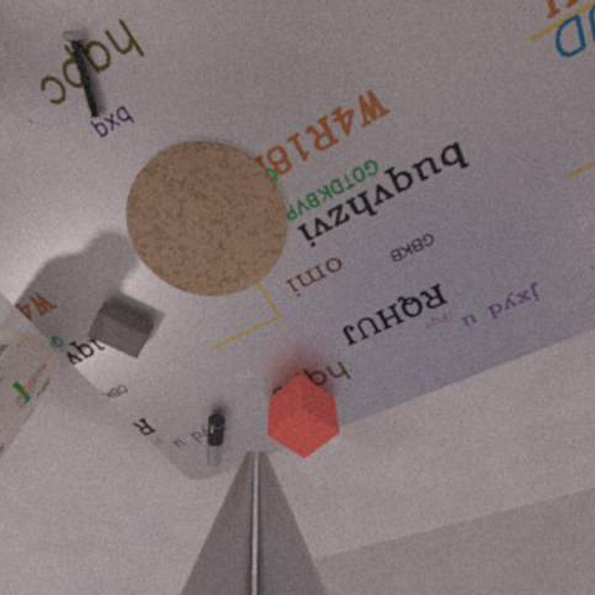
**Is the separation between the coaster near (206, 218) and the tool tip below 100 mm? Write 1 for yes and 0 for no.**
0

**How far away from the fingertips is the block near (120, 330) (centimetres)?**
21.8 cm

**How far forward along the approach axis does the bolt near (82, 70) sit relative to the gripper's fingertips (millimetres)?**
185 mm

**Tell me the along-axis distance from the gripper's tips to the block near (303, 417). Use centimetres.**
15.7 cm

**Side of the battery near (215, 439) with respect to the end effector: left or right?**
left

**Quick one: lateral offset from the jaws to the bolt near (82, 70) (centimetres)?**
9.4 cm left

